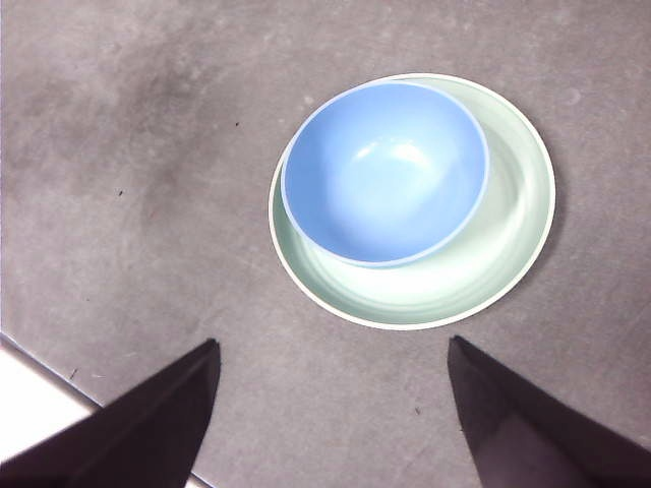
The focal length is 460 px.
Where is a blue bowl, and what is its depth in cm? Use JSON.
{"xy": [385, 170], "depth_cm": 37.1}
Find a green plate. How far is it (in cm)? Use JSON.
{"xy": [446, 287], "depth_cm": 32.1}
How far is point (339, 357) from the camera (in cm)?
32.4
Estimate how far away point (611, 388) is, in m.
0.278
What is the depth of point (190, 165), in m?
0.413
